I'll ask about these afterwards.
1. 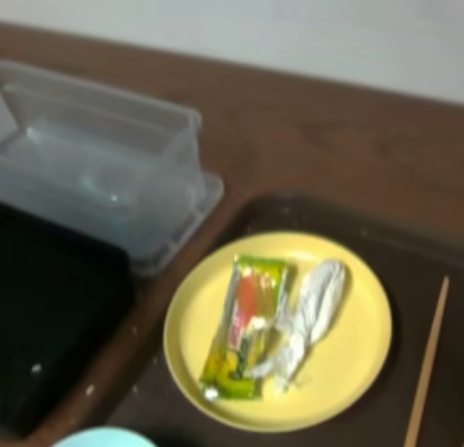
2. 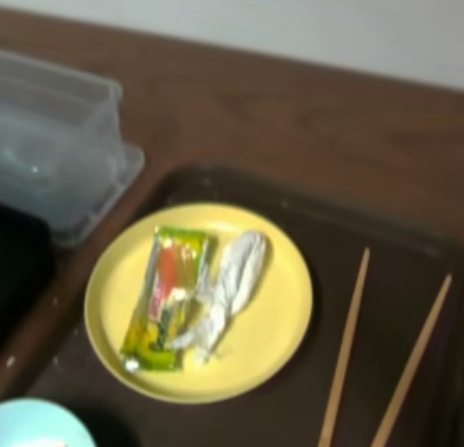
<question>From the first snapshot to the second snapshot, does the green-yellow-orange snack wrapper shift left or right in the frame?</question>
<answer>left</answer>
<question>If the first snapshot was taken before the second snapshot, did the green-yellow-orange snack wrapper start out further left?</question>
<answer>no</answer>
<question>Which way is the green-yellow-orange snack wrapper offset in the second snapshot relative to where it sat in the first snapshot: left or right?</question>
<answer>left</answer>
